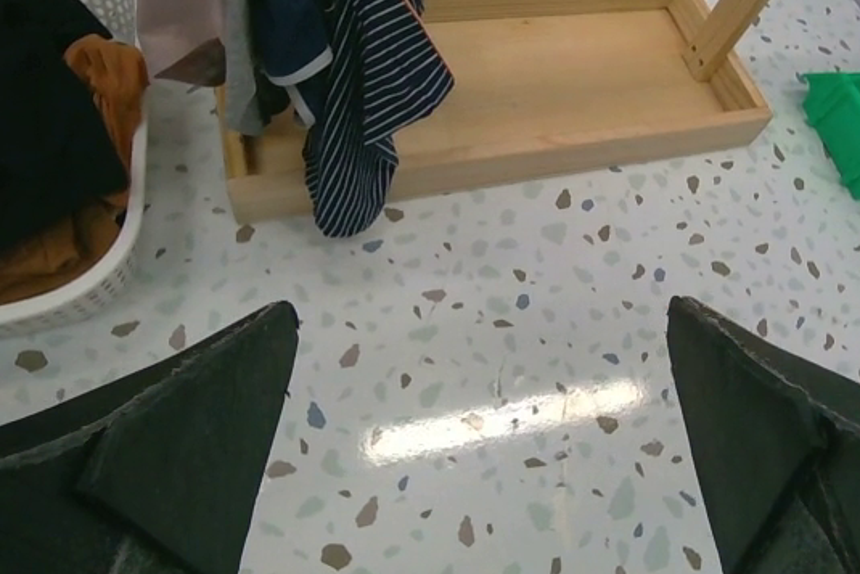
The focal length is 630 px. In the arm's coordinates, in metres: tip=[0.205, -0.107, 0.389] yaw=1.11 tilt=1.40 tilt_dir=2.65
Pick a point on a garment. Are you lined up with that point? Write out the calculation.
Garment: at (388, 74)
Where the gripper would land if it went straight down: (393, 502)
Error right in the image: about -0.037 m
Error up in the image: about 0.207 m
Image right, in the arm's axes = (cos(yaw), sin(yaw)) = (cos(1.11), sin(1.11)) = (0.445, 0.896)
Image up, in the arm's axes = (-sin(yaw), cos(yaw)) = (-0.896, 0.445)
Move = error right * image right + error up * image up = -0.037 * (0.445, 0.896) + 0.207 * (-0.896, 0.445) = (-0.202, 0.059) m
New position = tip + move = (0.205, -0.107) + (-0.202, 0.059) = (0.003, -0.048) m
Distance to move = sqrt((-0.202)^2 + 0.059^2) = 0.210 m
Lined up (within 0.02 m)? 0.210 >= 0.02, so no
